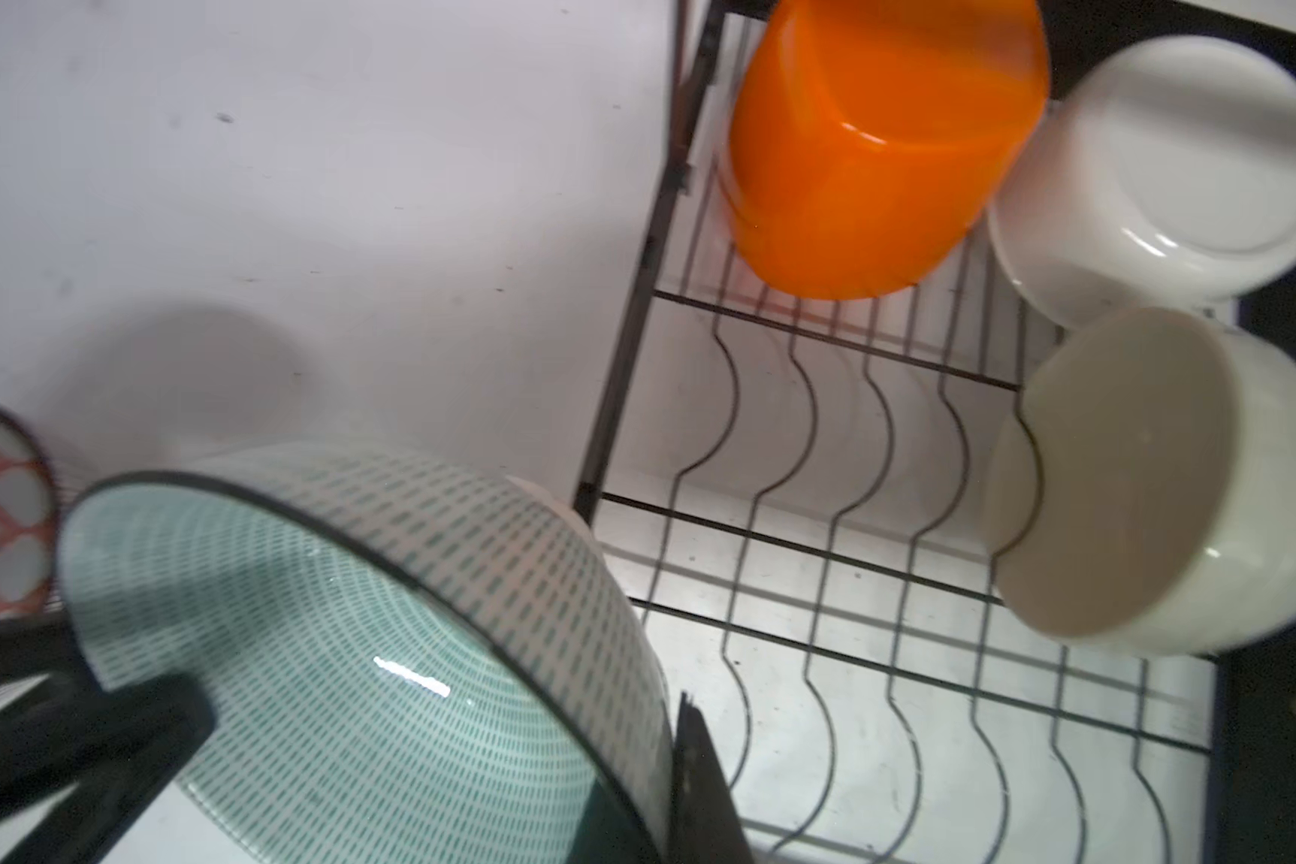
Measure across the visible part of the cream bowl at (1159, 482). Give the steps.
Physical span ~ 9.6 cm
Edge pixels: (1151, 657), (1208, 319)
Span in pixels = sqrt((1208 - 1151)**2 + (657 - 319)**2) = 343 px
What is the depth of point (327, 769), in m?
0.116
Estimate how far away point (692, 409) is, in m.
0.244
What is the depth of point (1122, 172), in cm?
19.1
